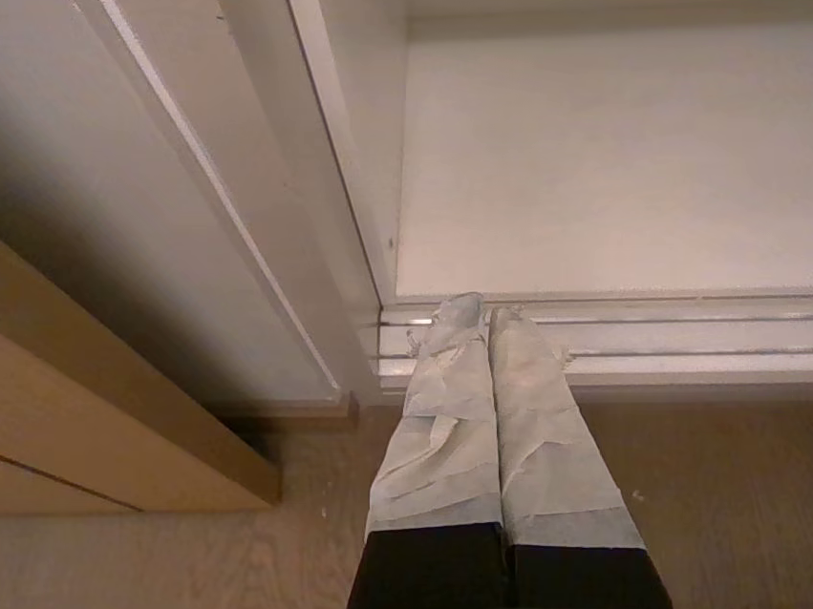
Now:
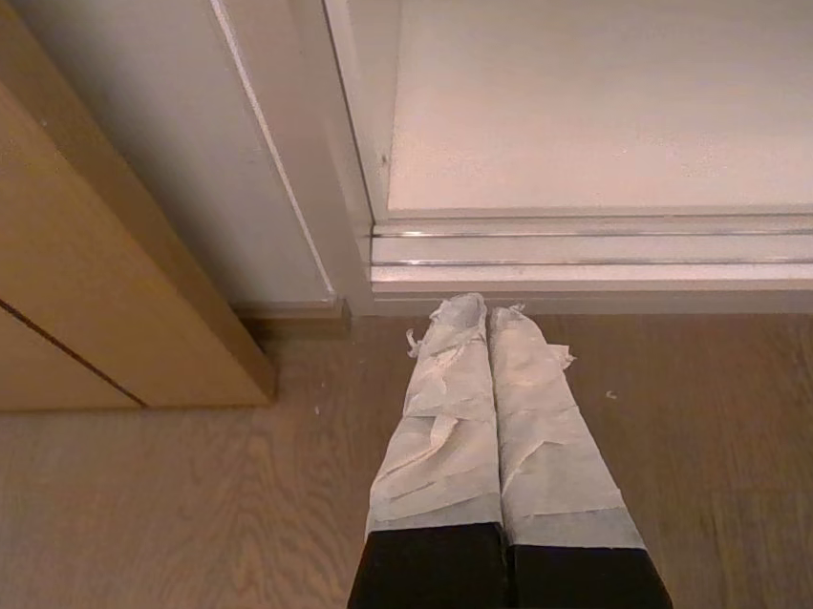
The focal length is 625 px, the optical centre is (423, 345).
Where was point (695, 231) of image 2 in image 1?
[726, 317]
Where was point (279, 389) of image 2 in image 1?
[283, 490]
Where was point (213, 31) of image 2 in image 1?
[195, 177]
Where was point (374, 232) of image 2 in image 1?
[381, 319]
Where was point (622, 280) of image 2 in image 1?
[648, 372]
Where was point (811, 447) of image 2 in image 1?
out of view
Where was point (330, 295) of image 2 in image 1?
[335, 392]
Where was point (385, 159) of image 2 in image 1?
[391, 242]
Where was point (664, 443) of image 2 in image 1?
[697, 551]
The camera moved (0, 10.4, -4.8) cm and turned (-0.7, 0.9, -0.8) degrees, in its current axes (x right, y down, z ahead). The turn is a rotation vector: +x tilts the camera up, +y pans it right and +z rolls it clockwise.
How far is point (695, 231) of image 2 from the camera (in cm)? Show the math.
In image 1: (726, 317)
Lens distortion: small
With the camera's turn undone = (726, 317) rotated by (0.7, -0.9, 0.8) degrees = (715, 314)
Shift in y = 314 - 231 = 83 px
Pixels from centre = 314 - 345 = -31 px
Depth = (focal length · move down - pixels from centre · move ahead) / shift = (625 · 10.4 - (-31) · (-4.8)) / 83 = (6500 - 148.8) / 83 = 6351.2 / 83 = 76.5 cm
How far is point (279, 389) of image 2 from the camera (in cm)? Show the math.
In image 1: (283, 490)
Lens distortion: small
With the camera's turn undone = (283, 490) rotated by (0.7, -0.9, 0.8) degrees = (271, 480)
Shift in y = 480 - 389 = 91 px
Pixels from centre = 480 - 345 = 135 px
Depth = (focal length · move down - pixels from centre · move ahead) / shift = (625 · 10.4 - 135 · (-4.8)) / 91 = (6500 - (-648)) / 91 = 7148 / 91 = 78.5 cm
